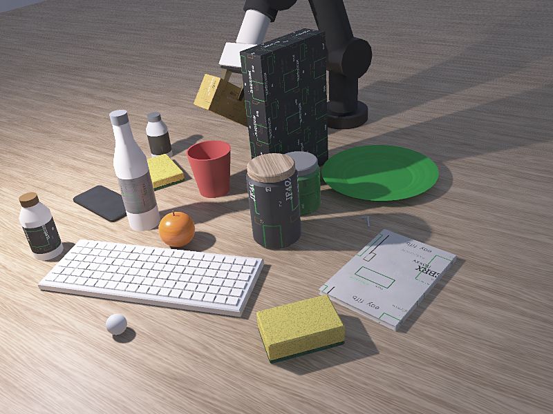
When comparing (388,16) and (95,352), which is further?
(388,16)

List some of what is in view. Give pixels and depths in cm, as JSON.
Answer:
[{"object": "cup", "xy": [212, 170], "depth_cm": 106.8}, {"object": "box", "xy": [222, 99], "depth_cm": 113.3}, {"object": "jar", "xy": [274, 200], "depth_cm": 88.9}, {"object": "plate", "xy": [379, 172], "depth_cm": 114.4}]

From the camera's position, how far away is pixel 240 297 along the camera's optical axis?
2.722 feet

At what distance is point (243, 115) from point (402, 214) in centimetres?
41.6

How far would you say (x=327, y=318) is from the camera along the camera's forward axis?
2.449 ft

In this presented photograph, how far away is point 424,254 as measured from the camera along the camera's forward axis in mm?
890

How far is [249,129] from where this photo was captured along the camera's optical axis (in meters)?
1.063

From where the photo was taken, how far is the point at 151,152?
1.277m

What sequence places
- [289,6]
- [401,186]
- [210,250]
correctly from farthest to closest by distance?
[289,6]
[401,186]
[210,250]

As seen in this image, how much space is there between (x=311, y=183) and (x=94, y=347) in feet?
1.532

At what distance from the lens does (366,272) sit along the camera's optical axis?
0.861 m

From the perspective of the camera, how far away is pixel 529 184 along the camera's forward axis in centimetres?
106.8

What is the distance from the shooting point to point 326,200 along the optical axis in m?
1.074

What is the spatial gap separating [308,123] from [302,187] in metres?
0.183

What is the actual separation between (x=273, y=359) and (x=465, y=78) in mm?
1187

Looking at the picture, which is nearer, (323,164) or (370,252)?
(370,252)

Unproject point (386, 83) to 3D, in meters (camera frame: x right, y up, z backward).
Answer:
(0.330, 0.372, -1.604)

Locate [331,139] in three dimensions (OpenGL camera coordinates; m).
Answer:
(0.134, 0.164, -1.306)
